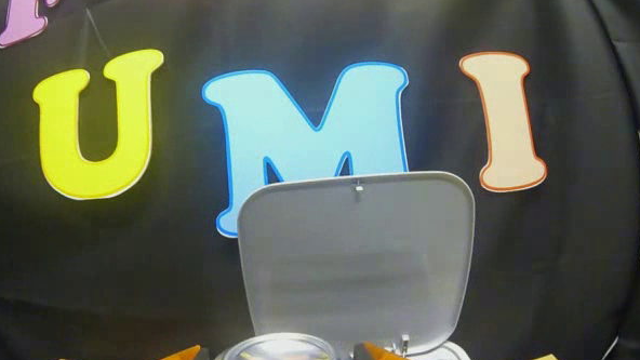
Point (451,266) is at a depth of 28 cm.
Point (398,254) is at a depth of 28 cm.
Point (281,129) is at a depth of 54 cm.
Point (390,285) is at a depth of 28 cm.
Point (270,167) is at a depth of 54 cm.
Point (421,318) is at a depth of 29 cm.
